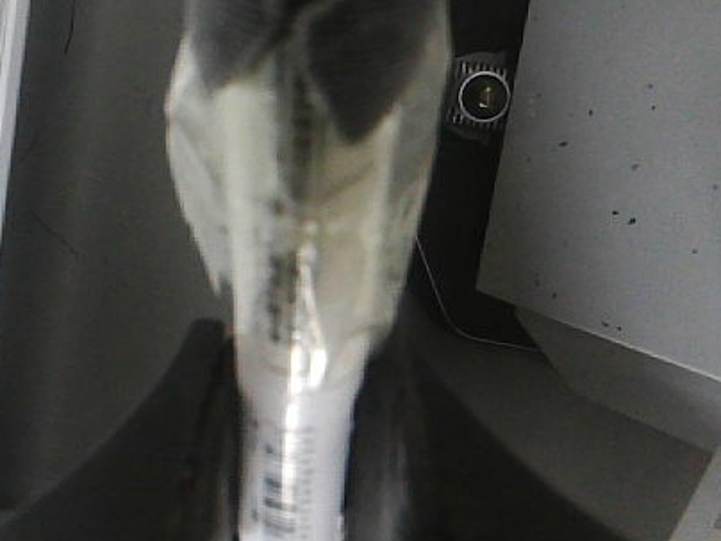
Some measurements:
Operator: The spot at (72,15) or the spot at (422,361), farther from camera? Answer in a sentence.
Robot: The spot at (72,15) is the farther one.
Operator: Next, the distance between the spot at (564,441) and the spot at (422,361). In cm, please. Tell me briefly.
Robot: Approximately 96.3cm.
Operator: What's the camera's distance to the spot at (564,441)? In cm, please. Answer in a sentence.
Robot: It's roughly 102.8cm from the lens.
